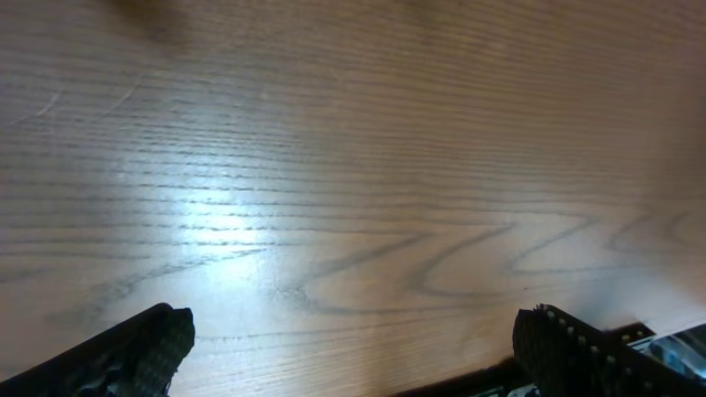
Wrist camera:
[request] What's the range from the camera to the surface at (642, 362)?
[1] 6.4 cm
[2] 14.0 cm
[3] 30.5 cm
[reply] [1] 6.4 cm
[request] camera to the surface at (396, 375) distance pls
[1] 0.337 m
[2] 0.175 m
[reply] [1] 0.337 m
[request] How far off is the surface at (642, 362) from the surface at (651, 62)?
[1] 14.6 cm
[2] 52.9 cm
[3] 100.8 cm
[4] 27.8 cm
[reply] [4] 27.8 cm
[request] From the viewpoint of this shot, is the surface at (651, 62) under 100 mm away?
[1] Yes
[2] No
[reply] [2] No
